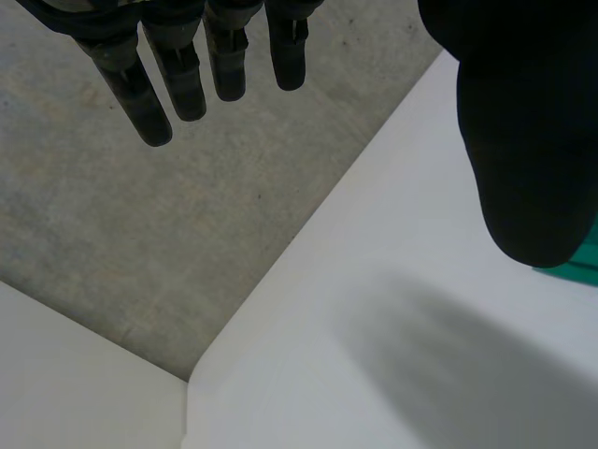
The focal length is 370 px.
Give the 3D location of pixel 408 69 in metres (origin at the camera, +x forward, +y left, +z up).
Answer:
(0.693, -0.207, 0.300)

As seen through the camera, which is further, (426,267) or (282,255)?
(282,255)

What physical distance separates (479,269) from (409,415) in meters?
0.124

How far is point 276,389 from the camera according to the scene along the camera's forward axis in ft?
1.363

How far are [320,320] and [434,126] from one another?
1.018 feet

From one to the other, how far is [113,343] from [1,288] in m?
0.187

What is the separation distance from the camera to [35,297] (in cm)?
59.5

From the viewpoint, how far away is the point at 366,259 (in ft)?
1.429

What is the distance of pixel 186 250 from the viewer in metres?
0.647

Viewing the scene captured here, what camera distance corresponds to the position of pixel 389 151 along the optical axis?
23.41 inches

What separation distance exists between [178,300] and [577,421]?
23.49 inches

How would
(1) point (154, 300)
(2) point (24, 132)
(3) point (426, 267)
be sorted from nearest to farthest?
1. (3) point (426, 267)
2. (2) point (24, 132)
3. (1) point (154, 300)

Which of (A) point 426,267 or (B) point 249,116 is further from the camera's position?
(B) point 249,116

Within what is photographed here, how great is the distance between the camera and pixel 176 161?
614 millimetres

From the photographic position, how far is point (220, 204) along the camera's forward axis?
0.647 metres

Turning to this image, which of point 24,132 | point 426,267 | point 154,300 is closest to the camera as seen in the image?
point 426,267

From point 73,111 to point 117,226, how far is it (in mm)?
189

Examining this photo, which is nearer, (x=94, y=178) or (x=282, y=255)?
(x=94, y=178)

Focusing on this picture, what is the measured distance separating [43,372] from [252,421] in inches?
11.63

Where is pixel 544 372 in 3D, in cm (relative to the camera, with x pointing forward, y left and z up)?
(21.1, -14.2, -8.4)

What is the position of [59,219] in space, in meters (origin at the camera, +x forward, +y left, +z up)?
(0.584, 0.386, 0.013)

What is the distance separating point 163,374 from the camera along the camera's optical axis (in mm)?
649

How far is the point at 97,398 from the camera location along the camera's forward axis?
1.633 ft
